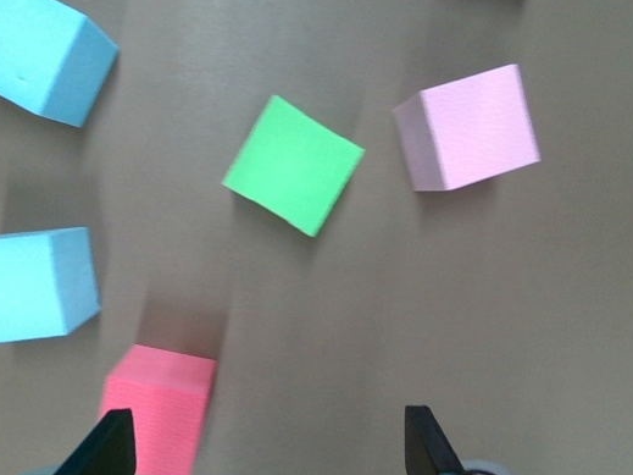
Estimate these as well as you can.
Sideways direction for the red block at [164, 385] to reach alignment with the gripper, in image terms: right.
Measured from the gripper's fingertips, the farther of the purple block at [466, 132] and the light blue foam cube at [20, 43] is the light blue foam cube.
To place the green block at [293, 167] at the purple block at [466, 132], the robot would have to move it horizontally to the right in the image.
